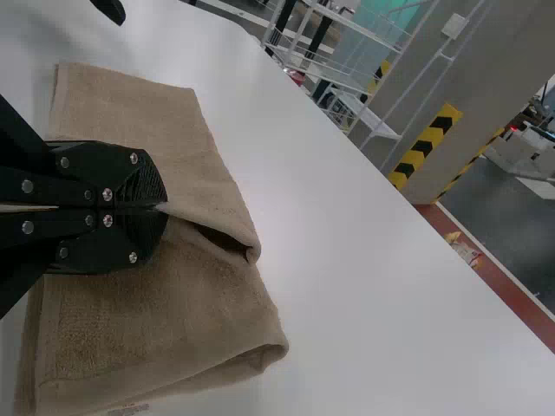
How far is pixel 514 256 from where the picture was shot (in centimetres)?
296.6

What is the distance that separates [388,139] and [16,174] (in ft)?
8.13

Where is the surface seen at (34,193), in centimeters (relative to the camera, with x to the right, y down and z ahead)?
(-8.1, -0.4, 11.1)

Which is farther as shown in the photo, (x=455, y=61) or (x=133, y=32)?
(x=455, y=61)

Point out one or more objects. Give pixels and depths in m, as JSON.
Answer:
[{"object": "towel", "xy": [140, 316], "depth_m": 0.232}, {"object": "screw heads", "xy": [108, 195], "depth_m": 0.148}]

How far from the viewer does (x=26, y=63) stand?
1.360ft

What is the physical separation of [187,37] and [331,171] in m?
0.48

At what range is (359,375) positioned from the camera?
0.948 feet

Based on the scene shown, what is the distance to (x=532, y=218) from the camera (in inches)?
166.31

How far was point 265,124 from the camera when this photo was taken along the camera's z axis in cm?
60.3

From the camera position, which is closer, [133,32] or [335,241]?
[335,241]

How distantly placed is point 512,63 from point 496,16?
0.967 feet

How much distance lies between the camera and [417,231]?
0.54 meters

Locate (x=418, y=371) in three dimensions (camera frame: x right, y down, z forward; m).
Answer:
(0.130, 0.157, 0.321)

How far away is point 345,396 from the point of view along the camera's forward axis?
26.8cm

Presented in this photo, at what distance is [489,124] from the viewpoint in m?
2.40

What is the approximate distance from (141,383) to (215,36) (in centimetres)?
86.1

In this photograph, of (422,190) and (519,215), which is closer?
(422,190)
